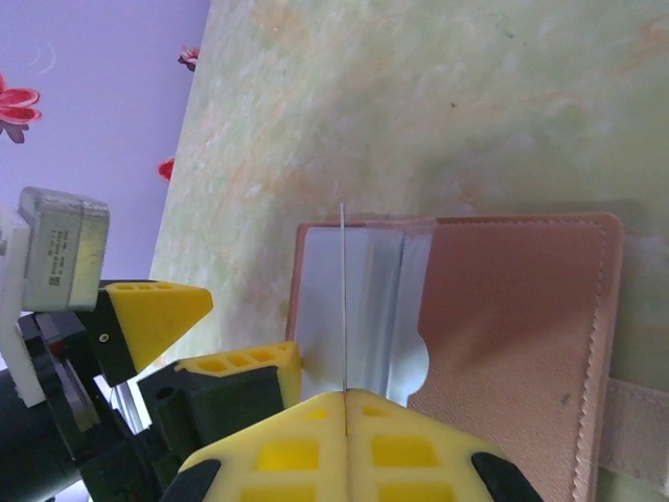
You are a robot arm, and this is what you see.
Q1. Distance, the point at (628, 126) to the point at (62, 476)? Use cm. Tell me briefly.
A1. My estimate is 23.5 cm.

Q2. How far does the point at (94, 66) lie from the point of view of this shot? Use cm. Tell me briefly.
A2. Roughly 55.5 cm from the viewpoint.

Q3. Depth estimate for the point at (437, 415), please. Use cm. Tell me briefly.
A3. The camera is 13.3 cm from the point at (437, 415).

Q4. what is distance of the point at (174, 85) to the camera
Use cm. Tell me briefly.
A4. Roughly 61.5 cm.

